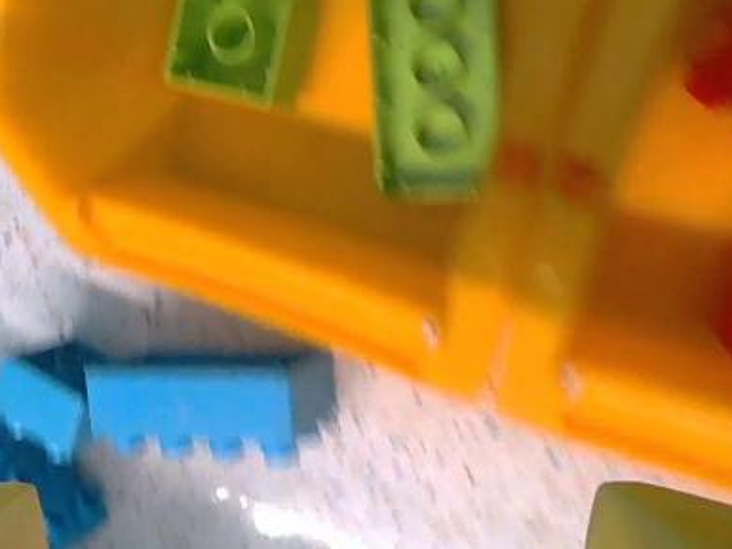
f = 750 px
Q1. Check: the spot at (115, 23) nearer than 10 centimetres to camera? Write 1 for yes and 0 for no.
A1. 0

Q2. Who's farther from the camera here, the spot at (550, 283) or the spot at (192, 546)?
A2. the spot at (192, 546)

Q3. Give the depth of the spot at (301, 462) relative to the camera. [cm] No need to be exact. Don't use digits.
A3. twenty-two centimetres

